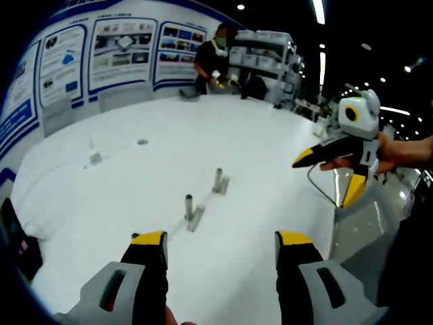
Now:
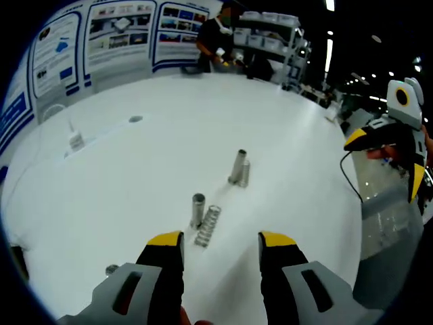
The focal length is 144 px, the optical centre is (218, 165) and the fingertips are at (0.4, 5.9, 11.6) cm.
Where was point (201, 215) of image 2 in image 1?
[191, 211]
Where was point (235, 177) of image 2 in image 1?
[217, 188]
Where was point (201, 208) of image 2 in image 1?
[191, 206]
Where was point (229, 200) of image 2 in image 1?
[211, 203]
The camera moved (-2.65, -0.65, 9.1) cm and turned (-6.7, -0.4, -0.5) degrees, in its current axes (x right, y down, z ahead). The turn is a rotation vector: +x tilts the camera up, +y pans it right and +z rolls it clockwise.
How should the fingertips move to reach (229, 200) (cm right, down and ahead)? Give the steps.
Same point in image 1: (211, 203)
Lens distortion: too large to triangulate
Estimated depth ≈ 19.3 cm
Right of the camera = (x − centre x) × depth / focal length = (229 − 218) × 19.3 / 144 = 1.5 cm
Down from the camera = (y − centre y) × depth / focal length = (200 − 165) × 19.3 / 144 = 4.7 cm
From the fingertips = (right, down, depth) − fingertips = (1.5, 4.7, 19.3) − (0.4, 5.9, 11.6) = (1.1, -1.2, 7.7) cm
Between the fingers? no
